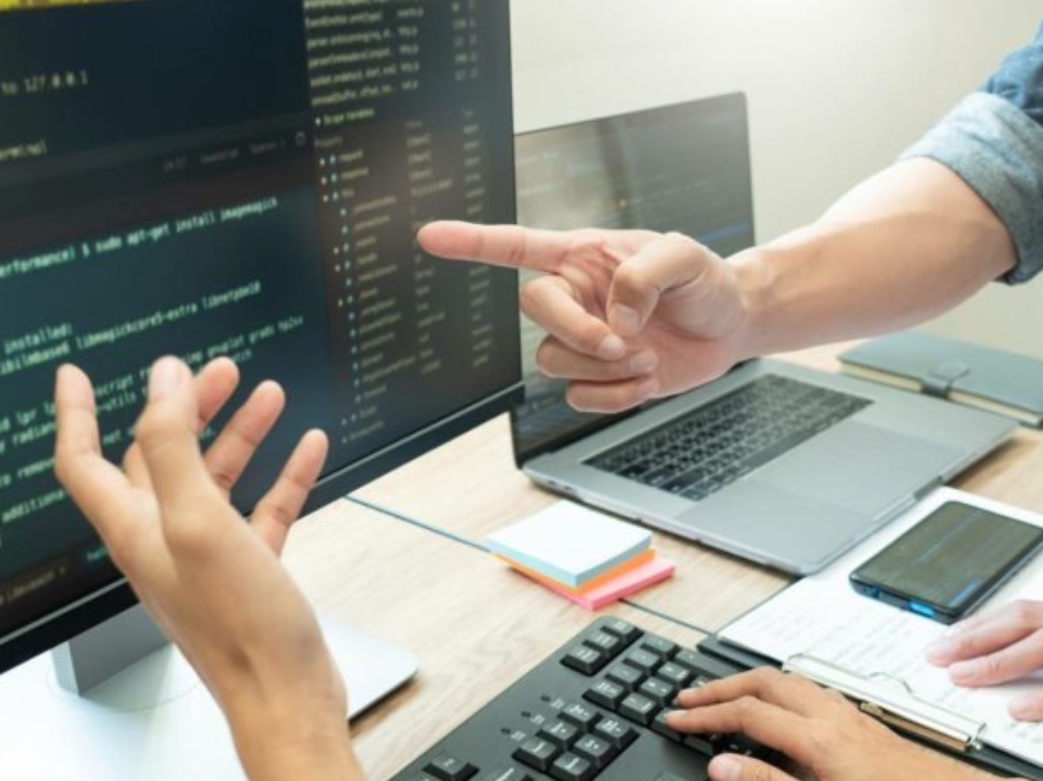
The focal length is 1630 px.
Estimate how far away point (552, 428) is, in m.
1.135
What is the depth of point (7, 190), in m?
0.694
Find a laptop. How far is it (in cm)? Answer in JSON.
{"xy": [738, 423], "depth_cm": 119.5}
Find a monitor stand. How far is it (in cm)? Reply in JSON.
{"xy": [116, 733], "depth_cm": 84.0}
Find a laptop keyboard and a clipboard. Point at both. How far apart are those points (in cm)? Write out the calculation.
Laptop keyboard: pixel (730, 435), depth: about 117.4 cm
Clipboard: pixel (926, 718), depth: about 83.4 cm
Difference in the image plane: about 15.8 cm
Depth difference = 117.4 - 83.4 = 34.0 cm
Distance = sqrt(difference in the image plane^2 + depth difference^2) = sqrt(15.8^2 + 34.0^2) = 37.5 cm
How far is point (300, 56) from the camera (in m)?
0.789
